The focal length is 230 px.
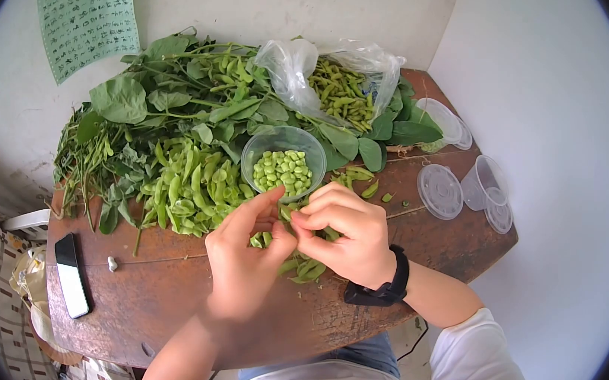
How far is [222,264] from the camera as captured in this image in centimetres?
18.5

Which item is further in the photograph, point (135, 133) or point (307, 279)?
point (135, 133)

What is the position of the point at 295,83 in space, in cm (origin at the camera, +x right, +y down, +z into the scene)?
(-1.1, -14.9, 29.5)

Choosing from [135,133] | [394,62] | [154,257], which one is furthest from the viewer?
[394,62]

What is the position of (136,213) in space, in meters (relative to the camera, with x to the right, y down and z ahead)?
(-0.278, 0.041, 0.305)

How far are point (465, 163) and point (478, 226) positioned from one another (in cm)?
15.4

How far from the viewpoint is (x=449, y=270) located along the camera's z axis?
1.104 ft

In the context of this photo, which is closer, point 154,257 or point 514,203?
point 154,257

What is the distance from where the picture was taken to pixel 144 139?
32.1cm

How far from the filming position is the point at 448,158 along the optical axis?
438mm

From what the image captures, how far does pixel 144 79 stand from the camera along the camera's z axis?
0.26 m

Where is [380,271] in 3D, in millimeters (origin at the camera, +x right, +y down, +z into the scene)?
(78, 84, 215)

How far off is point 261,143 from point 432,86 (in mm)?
569

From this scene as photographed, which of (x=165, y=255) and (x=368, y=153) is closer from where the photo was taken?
(x=165, y=255)

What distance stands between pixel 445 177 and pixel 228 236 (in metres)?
0.43

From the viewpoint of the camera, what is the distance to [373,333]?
0.29m

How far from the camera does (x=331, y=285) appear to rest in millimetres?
309

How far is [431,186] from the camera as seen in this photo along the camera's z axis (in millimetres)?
396

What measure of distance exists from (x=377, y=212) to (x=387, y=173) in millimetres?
216

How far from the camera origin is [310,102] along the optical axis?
12.90 inches

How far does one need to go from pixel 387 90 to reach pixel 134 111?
455 mm

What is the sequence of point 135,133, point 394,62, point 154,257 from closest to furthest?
1. point 154,257
2. point 135,133
3. point 394,62

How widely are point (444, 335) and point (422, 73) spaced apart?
707mm
